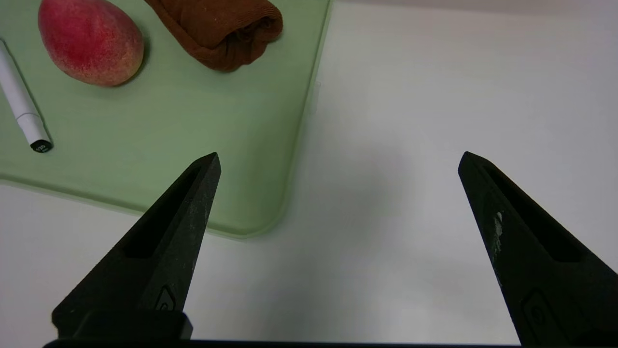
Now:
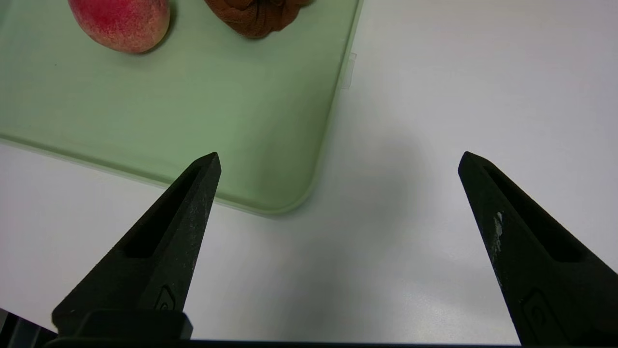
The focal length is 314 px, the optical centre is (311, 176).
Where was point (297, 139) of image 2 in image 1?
[268, 165]
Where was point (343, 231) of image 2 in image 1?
[315, 249]
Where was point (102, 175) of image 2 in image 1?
[77, 206]
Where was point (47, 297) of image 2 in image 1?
[17, 334]
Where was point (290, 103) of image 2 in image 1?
[261, 130]
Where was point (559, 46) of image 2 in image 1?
[497, 74]
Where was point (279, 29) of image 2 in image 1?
[248, 62]
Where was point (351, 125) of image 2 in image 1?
[319, 150]
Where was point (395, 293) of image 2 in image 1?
[366, 305]
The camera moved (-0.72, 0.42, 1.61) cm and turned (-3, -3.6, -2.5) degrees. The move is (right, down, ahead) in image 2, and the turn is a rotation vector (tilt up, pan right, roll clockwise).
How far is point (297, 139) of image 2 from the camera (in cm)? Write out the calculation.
Match in image 1: (268, 165)
Lens distortion: small
Corrected for the turn = (268, 165) rotated by (3, 3.6, 2.5) degrees = (289, 147)
Disparity in x = 289 − 297 = -8 px, too small to triangulate
Estimated depth ≈ 24.4 cm
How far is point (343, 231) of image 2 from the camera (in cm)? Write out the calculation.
Match in image 1: (315, 249)
Lens distortion: small
Corrected for the turn = (315, 249) rotated by (3, 3.6, 2.5) degrees = (332, 233)
Disparity in x = 332 − 343 = -11 px
Pixels from centre = 332 − 311 = 21 px
Depth = (focal length × move right − pixels from centre × move ahead) / disparity = (314 × (-0.72) − 21 × 1.61) / (-11) = (-226.08 − 33.81) / (-11) = -259.89 / (-11) = 23.6 cm
